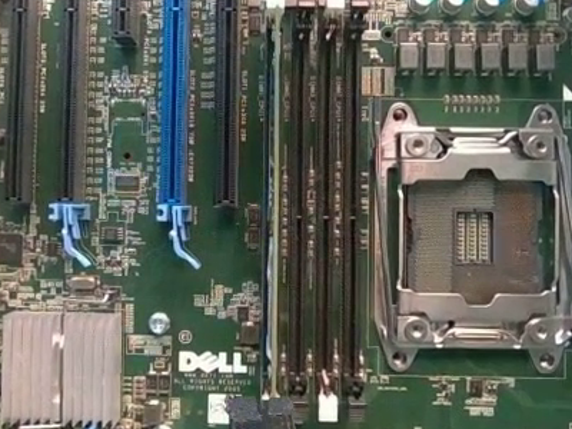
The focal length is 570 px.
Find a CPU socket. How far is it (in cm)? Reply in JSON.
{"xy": [475, 253], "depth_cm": 21.4}
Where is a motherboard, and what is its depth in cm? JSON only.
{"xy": [313, 139], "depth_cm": 21.9}
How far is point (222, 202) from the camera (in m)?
0.213
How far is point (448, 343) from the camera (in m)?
0.211
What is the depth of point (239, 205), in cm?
22.1
